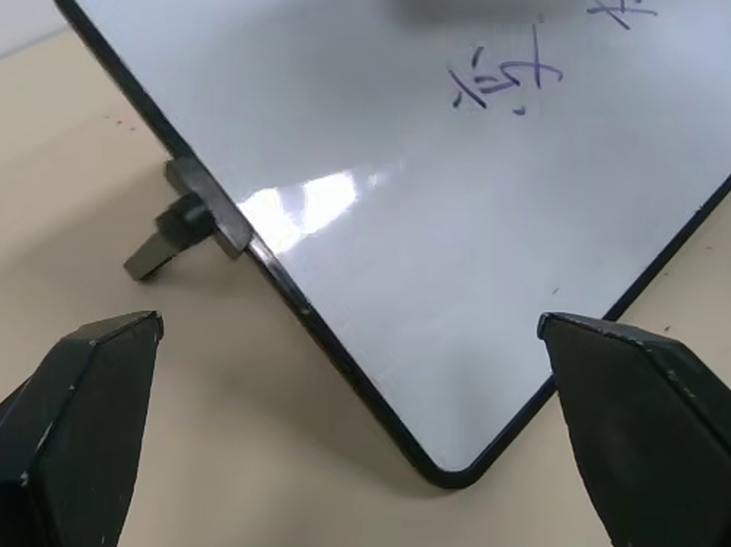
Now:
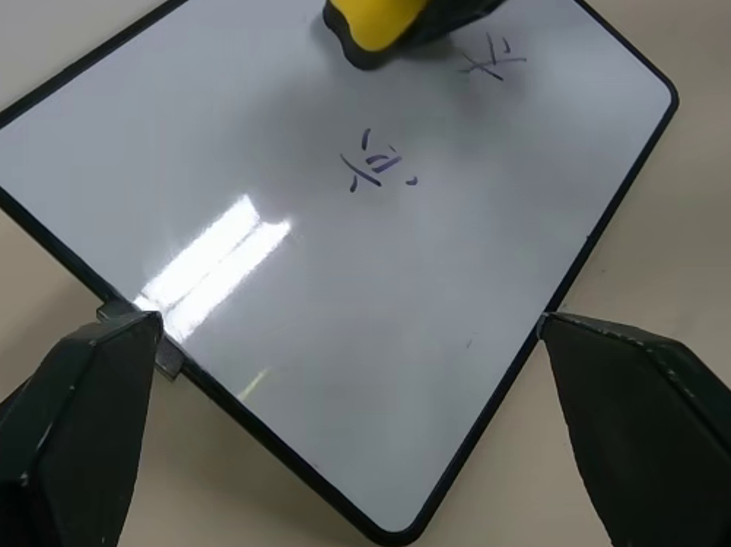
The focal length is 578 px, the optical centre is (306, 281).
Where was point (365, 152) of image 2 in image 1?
[474, 70]
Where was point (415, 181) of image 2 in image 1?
[523, 111]
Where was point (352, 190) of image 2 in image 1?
[455, 106]
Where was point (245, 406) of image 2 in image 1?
[311, 306]
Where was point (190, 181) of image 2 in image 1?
[288, 57]
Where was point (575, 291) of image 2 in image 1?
[675, 264]
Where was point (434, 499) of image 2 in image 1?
[499, 449]
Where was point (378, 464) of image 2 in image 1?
[445, 399]
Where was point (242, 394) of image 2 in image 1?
[310, 293]
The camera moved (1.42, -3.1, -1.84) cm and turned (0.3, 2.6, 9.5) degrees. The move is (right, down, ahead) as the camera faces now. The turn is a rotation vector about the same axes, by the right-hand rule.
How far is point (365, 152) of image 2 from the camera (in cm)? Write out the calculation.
In image 1: (474, 70)
Lens distortion: small
Corrected for the turn = (474, 70) rotated by (-0.3, -2.6, -9.5) degrees = (410, 53)
Disparity in y = 53 - 152 = -99 px
Pixels from centre = 53 - 281 = -228 px
Depth = (focal length * move down - pixels from centre * move ahead) / disparity = (578 * (-3.1) - (-228) * (-1.84)) / (-99) = (-1791.8 - 419.52) / (-99) = -2211.32 / (-99) = 22.3 cm
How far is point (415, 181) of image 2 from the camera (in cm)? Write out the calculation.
In image 1: (523, 111)
Lens distortion: small
Corrected for the turn = (523, 111) rotated by (-0.3, -2.6, -9.5) degrees = (463, 86)
Disparity in y = 86 - 181 = -95 px
Pixels from centre = 86 - 281 = -195 px
Depth = (focal length * move down - pixels from centre * move ahead) / disparity = (578 * (-3.1) - (-195) * (-1.84)) / (-95) = (-1791.8 - 358.8) / (-95) = -2150.6 / (-95) = 22.6 cm
